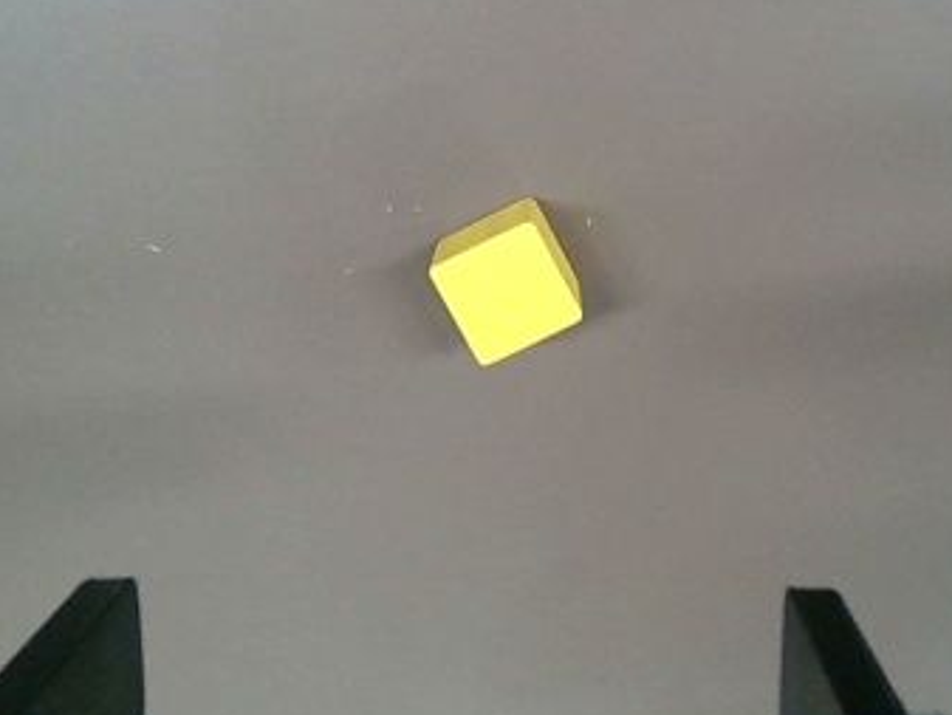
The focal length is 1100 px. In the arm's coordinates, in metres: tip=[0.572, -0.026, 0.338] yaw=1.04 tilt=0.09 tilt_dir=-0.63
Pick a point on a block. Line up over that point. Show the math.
Block: pixel (507, 281)
Going straight down, the gripper lands at: (516, 211)
Gap right in the image ≈ -0.004 m
Gap up in the image ≈ -0.027 m
Image right, in the arm's axes = (cos(yaw), sin(yaw)) = (cos(1.04), sin(1.04)) = (0.506, 0.862)
Image up, in the arm's axes = (-sin(yaw), cos(yaw)) = (-0.862, 0.506)
Move = gap right × image right + gap up × image up = -0.004 × (0.506, 0.862) + (-0.027) × (-0.862, 0.506) = (0.021, -0.017) m
Target = tip + move = (0.572, -0.026) + (0.021, -0.017) = (0.593, -0.043) m
Length of the move = √(0.021² + (-0.017)²) = 0.027 m
Already lined up (within 0.02 m)? 0.027 ≥ 0.02, so no
